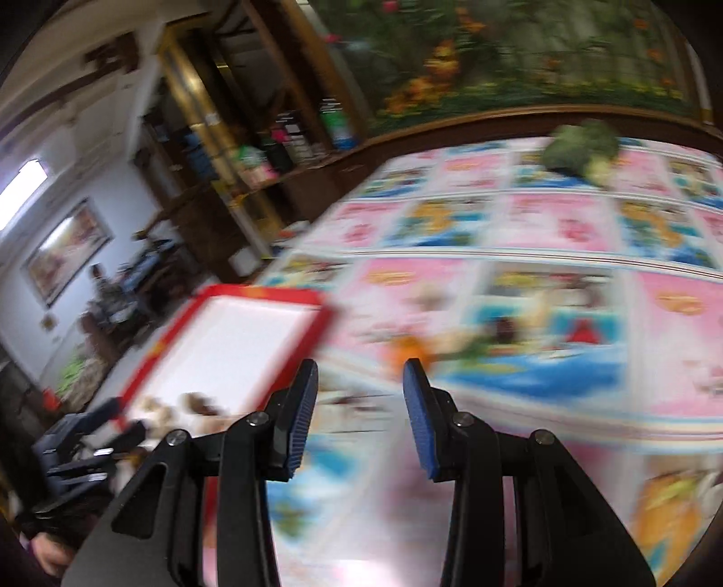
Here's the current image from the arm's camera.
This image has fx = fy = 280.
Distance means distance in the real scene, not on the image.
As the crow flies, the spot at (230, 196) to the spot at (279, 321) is 6.6 ft.
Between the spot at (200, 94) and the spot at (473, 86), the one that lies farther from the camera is the spot at (200, 94).
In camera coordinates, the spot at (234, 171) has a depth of 6.3 ft.
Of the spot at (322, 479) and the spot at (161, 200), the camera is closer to the spot at (322, 479).
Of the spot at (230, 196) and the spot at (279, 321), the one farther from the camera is the spot at (230, 196).
